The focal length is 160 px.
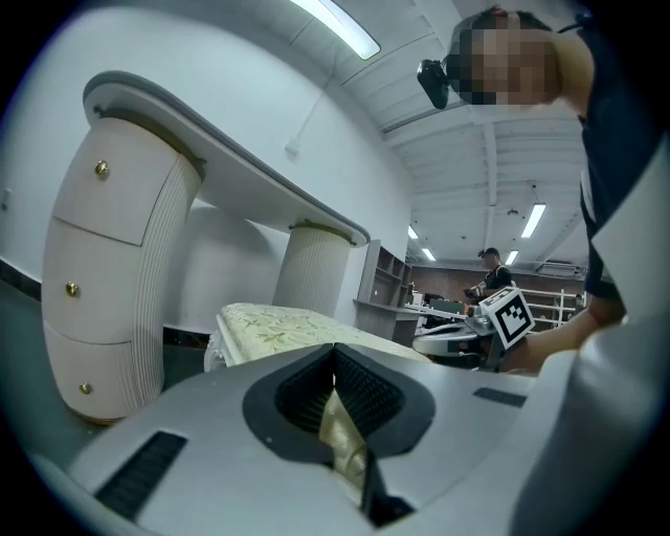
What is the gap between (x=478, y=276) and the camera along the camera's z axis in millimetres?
4761

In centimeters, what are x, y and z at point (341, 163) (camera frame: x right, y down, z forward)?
(6.8, -89.9, 122.4)

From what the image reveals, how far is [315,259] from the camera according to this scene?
1.953ft

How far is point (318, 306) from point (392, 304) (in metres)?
1.451

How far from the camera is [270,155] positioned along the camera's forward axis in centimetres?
81.8

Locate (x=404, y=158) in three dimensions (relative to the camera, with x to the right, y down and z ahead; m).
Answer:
(1.101, -1.701, 2.058)

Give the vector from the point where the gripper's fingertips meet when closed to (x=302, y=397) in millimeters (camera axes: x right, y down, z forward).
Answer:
(-25, 14, -42)

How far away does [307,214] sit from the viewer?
54.5 centimetres

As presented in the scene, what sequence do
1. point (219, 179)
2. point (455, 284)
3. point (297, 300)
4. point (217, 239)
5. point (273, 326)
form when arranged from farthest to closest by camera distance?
point (455, 284) > point (217, 239) > point (297, 300) > point (219, 179) > point (273, 326)

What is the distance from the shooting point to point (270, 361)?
77mm

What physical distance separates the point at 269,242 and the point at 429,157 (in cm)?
254.6

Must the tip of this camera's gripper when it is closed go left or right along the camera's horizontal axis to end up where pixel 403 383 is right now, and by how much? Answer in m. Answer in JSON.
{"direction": "right", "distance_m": 0.021}

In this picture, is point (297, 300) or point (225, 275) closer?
point (297, 300)

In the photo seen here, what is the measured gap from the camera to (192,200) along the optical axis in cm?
36.4

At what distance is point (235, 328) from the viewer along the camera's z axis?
19.1 centimetres

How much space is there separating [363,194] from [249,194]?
1233 millimetres

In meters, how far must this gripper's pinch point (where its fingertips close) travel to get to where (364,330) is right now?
1.458

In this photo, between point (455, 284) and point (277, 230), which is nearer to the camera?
point (277, 230)

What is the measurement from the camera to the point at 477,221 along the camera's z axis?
2.829m

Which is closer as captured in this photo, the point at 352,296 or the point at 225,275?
the point at 225,275

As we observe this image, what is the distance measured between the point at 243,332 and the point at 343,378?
6.10 inches

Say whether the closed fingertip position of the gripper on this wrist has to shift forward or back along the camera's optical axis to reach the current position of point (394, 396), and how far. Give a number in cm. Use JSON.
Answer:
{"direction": "back", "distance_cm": 5.7}

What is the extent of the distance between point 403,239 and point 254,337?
90.62 inches

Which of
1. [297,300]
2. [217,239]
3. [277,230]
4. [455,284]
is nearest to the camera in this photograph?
[297,300]

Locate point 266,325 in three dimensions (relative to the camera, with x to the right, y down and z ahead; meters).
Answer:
(-0.098, 0.084, 0.213)

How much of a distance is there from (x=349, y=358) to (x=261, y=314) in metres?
0.214

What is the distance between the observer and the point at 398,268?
1.831 metres
